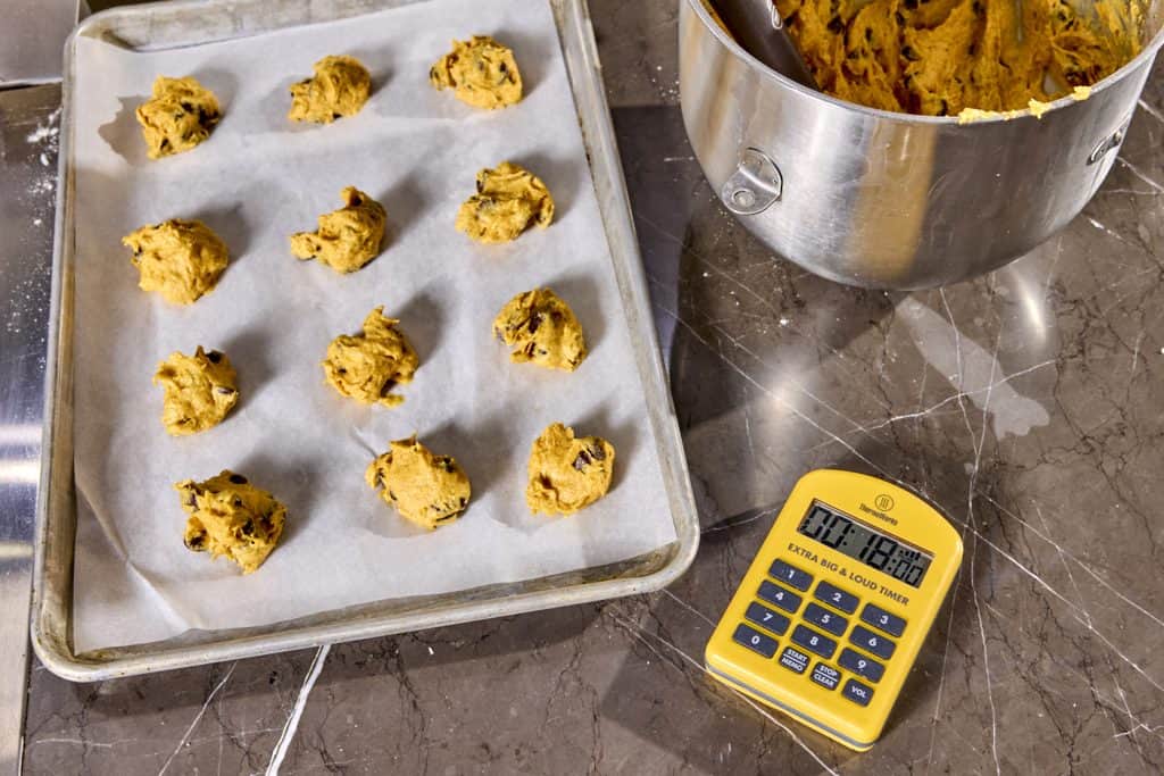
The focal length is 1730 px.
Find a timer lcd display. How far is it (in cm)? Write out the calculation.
Location: (865, 544)
Edge pixels: (805, 517), (924, 573)
Span in pixels = √((924 − 805)² + (573 − 517)²) = 132 px
Physical span ≈ 6.7 cm
Depth = focal length × physical span / span in pixels = 1730 × 6.7 / 132 = 87.8 cm
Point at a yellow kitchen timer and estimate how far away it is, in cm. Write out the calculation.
Location: (837, 603)
Edge pixels: (781, 709), (900, 487)
Span in pixels = √((900 − 781)² + (709 − 487)²) = 252 px
Physical span ≈ 12.4 cm
Depth = focal length × physical span / span in pixels = 1730 × 12.4 / 252 = 85.1 cm
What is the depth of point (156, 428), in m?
0.961
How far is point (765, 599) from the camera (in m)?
0.861
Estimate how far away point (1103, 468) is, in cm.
92.0
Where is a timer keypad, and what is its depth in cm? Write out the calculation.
Location: (817, 639)
Edge pixels: (755, 600), (884, 667)
Span in pixels = √((884 − 755)² + (667 − 600)²) = 145 px
Physical span ≈ 7.2 cm
Depth = focal length × physical span / span in pixels = 1730 × 7.2 / 145 = 85.9 cm
